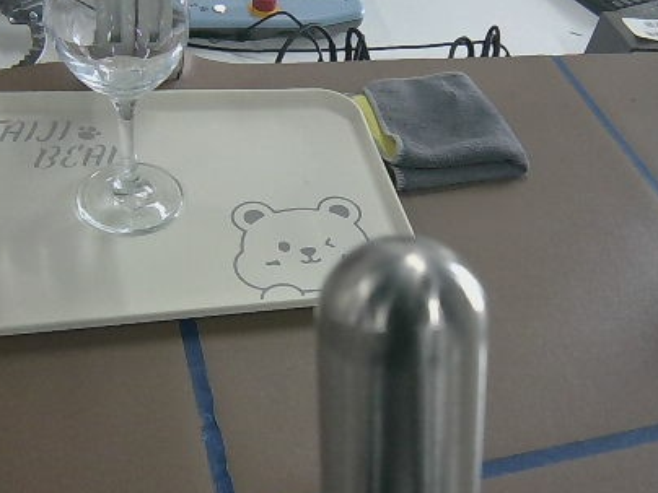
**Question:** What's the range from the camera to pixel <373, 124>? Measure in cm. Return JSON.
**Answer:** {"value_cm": 61.1}

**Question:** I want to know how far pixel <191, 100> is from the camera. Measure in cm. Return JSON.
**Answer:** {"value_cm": 60.5}

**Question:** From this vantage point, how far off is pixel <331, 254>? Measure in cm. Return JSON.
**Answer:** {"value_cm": 51.1}

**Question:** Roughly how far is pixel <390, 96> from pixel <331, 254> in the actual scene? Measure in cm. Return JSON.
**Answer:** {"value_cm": 18.6}

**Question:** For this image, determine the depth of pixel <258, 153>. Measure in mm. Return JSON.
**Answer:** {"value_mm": 574}

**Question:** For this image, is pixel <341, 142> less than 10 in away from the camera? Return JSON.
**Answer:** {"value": false}

